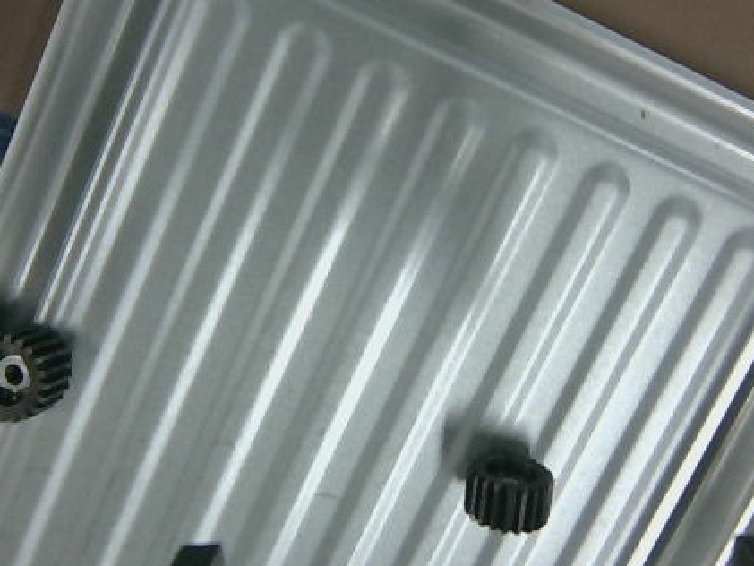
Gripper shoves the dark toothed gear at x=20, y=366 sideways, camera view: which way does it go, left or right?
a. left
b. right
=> a
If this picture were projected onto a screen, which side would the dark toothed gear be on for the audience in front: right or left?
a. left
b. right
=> a
